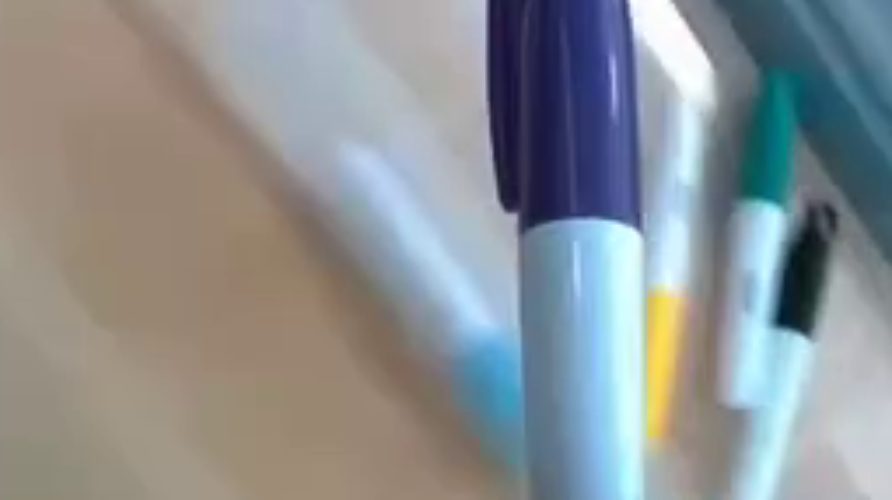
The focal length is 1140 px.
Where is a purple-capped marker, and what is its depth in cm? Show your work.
Location: (564, 103)
Edges: (522, 331), (640, 323)
Size in the image = sqrt((640 - 522)^2 + (331 - 323)^2) = 118 px
Actual size ≈ 1.1 cm
Depth = focal length * actual size / size in the image = 1140 * 1.1 / 118 = 10.6 cm
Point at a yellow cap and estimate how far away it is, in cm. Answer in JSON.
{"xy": [673, 330], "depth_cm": 28.5}
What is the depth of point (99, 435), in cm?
22.4
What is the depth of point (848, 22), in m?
0.300
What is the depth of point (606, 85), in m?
0.107
